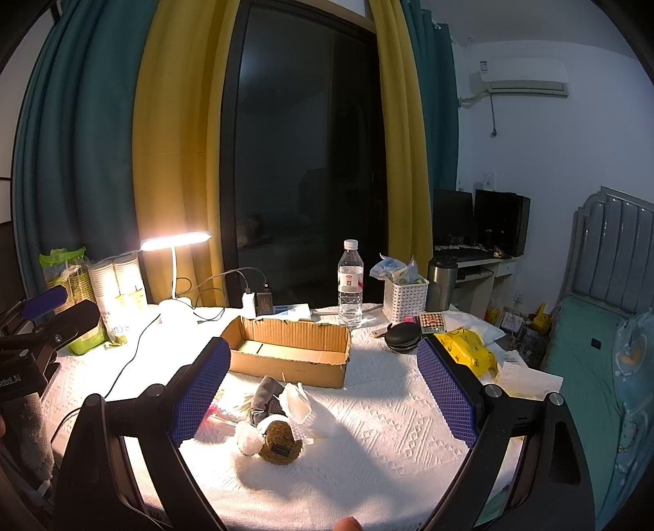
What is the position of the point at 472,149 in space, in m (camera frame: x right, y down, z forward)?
(1.308, -1.039, 1.756)

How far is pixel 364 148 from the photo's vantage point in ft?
3.75

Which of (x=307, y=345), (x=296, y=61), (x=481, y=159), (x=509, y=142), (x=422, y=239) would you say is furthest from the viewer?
(x=481, y=159)

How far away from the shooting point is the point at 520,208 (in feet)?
4.34

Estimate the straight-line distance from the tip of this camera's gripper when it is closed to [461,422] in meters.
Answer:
0.08

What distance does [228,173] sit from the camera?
2.917 ft

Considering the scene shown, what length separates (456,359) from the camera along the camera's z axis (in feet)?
1.46

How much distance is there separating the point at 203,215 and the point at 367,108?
0.95 metres

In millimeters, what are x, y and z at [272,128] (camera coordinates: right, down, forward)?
(-211, -582, 923)

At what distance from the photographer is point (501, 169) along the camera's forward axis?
1.59 meters

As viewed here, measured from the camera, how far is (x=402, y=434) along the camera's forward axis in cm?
31.4

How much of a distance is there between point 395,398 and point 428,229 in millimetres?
981

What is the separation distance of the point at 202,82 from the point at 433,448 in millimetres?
1107

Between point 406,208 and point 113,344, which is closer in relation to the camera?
point 113,344

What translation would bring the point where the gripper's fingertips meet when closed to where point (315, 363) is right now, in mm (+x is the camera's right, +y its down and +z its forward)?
(-15, 126, 275)

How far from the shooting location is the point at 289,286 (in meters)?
1.16

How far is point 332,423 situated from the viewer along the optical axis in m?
0.33

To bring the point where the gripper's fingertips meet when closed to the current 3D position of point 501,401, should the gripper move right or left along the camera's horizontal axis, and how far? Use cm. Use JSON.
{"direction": "right", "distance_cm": 5.7}

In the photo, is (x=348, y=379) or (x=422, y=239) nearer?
(x=348, y=379)

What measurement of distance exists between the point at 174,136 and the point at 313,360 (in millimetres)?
718

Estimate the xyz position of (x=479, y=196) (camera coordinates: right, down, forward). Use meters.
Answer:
(1.199, -0.548, 1.618)

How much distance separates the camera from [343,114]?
104.8 cm

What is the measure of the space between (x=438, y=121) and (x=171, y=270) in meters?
1.75

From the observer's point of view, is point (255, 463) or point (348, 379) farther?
point (348, 379)

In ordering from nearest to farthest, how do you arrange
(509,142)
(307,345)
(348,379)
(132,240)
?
(348,379), (307,345), (132,240), (509,142)

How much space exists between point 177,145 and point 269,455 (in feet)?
2.58

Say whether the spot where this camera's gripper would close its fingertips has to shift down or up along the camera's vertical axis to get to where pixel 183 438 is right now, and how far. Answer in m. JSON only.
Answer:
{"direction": "down", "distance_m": 0.021}
